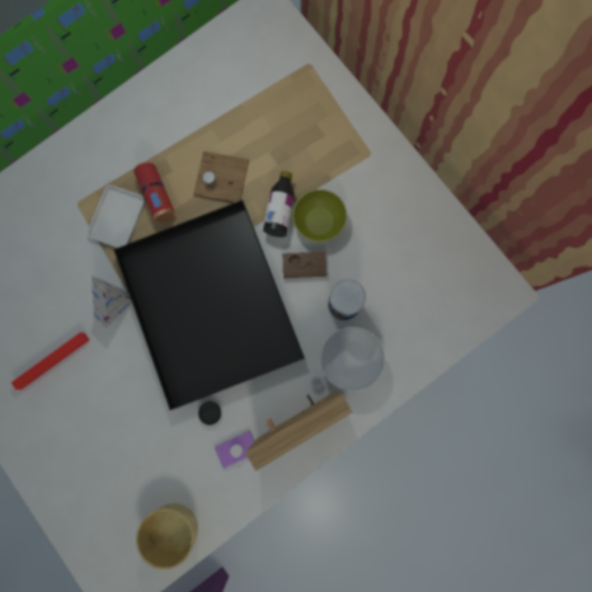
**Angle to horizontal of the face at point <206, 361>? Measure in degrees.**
Around 0 deg.

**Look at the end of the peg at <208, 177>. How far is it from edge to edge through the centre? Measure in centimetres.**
Around 2.6 cm.

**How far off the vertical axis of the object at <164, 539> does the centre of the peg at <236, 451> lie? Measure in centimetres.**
Around 22.4 cm.

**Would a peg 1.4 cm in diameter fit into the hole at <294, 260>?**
Yes.

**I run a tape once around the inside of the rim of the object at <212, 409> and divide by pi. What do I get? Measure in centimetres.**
Around 5.0 cm.

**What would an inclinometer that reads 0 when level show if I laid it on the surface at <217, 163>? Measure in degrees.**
Around 2 deg.

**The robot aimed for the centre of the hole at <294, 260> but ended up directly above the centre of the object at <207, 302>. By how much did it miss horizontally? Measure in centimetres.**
Around 22.1 cm.

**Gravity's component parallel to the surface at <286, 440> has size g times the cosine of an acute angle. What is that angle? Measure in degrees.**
Around 90 deg.

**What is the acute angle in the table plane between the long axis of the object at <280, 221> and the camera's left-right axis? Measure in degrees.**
Around 79 deg.

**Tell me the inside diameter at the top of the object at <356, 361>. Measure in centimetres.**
Around 13.8 cm.

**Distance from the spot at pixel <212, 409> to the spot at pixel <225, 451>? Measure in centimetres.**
Around 9.8 cm.

